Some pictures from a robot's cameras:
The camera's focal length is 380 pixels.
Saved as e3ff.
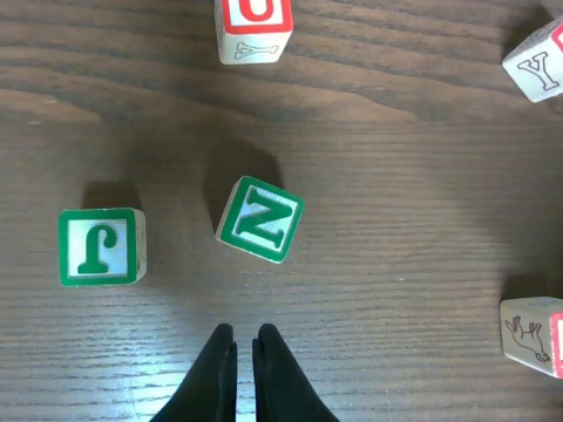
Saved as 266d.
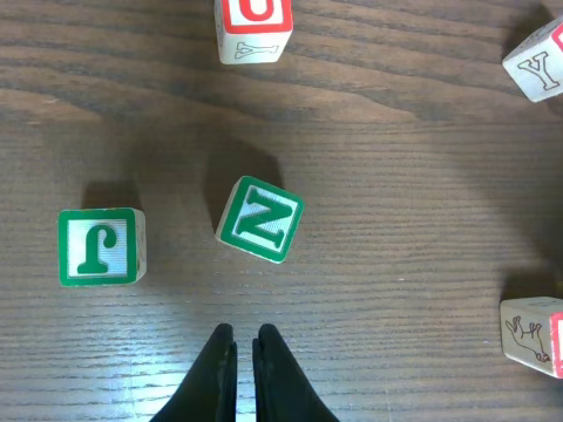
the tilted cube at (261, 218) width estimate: 0.03m
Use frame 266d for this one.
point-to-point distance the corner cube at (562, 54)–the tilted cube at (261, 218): 0.17m
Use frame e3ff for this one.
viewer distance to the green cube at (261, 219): 0.16m
